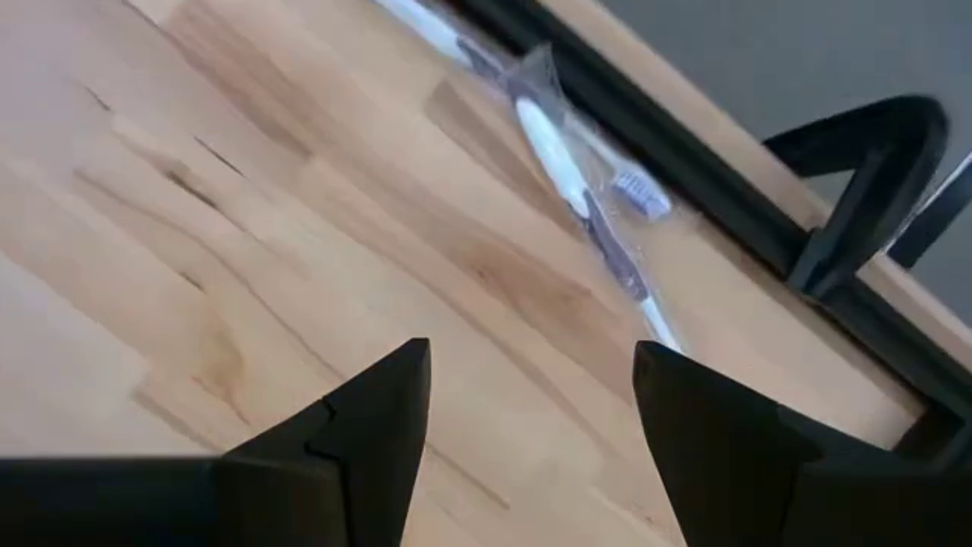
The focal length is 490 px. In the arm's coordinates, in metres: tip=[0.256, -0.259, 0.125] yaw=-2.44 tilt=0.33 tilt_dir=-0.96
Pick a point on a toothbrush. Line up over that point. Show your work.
Toothbrush: at (541, 131)
Where the gripper would land: (500, 305)
Error right in the picture ≈ 0.017 m
Error up in the picture ≈ 0.080 m
Picture right, in the arm's axes = (cos(yaw), sin(yaw)) = (cos(-2.44), sin(-2.44)) = (-0.764, -0.645)
Picture up, in the arm's axes = (-sin(yaw), cos(yaw)) = (0.645, -0.764)
Move = error right × picture right + error up × picture up = 0.017 × (-0.764, -0.645) + 0.080 × (0.645, -0.764) = (0.039, -0.072) m
Goal = tip + move = (0.256, -0.259) + (0.039, -0.072) = (0.295, -0.331) m
Length of the move = √(0.039² + (-0.072)²) = 0.082 m
Lined up to begin with (within 0.02 m)? 0.082 ≥ 0.02, so no
